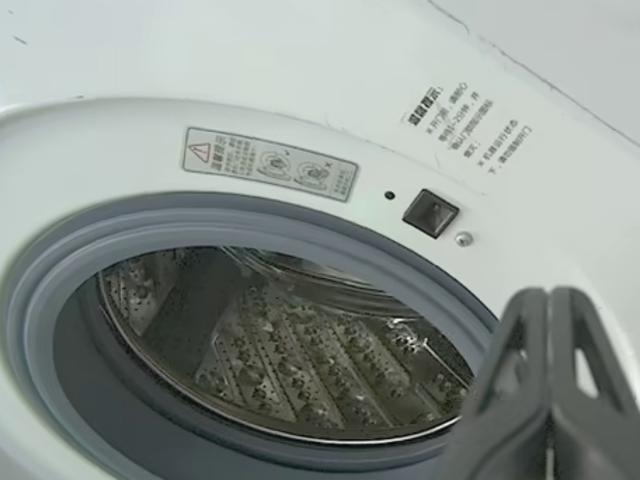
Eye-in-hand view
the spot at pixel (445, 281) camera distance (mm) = 386
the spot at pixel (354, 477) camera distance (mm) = 625
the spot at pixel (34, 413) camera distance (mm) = 562
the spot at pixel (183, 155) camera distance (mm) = 376
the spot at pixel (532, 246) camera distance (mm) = 351
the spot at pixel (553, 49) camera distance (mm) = 309
